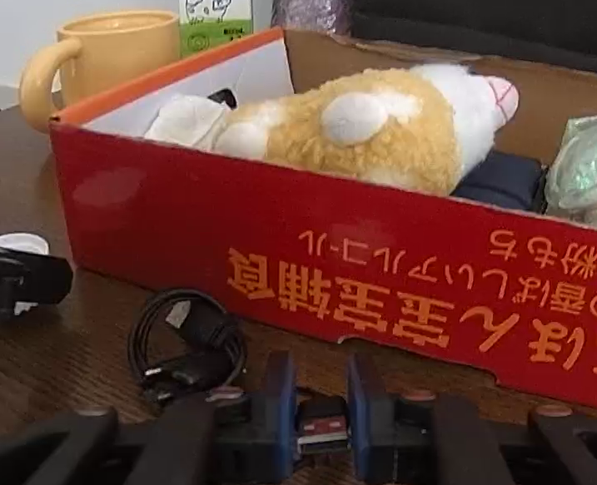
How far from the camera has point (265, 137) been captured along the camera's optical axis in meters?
0.235

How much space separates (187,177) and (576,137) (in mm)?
183

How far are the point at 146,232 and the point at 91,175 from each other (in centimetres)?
3.3

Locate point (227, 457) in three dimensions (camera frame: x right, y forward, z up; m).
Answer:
(-0.011, 0.092, -0.033)

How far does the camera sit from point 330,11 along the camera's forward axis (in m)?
0.589

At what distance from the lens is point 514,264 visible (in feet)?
0.605

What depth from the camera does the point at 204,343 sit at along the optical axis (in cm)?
22.1

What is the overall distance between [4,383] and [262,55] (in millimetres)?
274

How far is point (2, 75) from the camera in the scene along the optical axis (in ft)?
3.725

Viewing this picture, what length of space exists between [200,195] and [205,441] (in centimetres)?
15.0

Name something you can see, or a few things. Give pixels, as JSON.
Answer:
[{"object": "coiled black cable", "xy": [185, 352]}]

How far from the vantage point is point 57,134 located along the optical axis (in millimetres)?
242

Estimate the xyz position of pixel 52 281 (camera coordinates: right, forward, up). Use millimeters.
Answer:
(-85, 203, -14)

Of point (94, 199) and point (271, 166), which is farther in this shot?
point (94, 199)

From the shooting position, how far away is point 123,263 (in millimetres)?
262

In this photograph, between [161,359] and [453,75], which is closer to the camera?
[161,359]

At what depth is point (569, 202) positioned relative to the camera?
0.263m

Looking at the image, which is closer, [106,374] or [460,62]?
[106,374]
